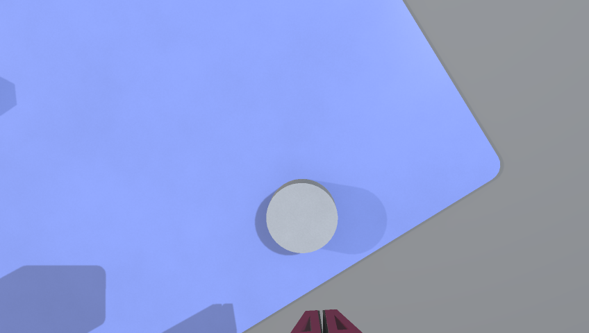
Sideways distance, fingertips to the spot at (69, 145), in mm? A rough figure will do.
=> Left: 130 millimeters.
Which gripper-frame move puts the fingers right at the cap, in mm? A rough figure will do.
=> Left: 2 millimeters; up: 3 millimeters; forward: 90 millimeters.
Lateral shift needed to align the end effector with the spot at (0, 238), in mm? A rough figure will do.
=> Left: 173 millimeters.
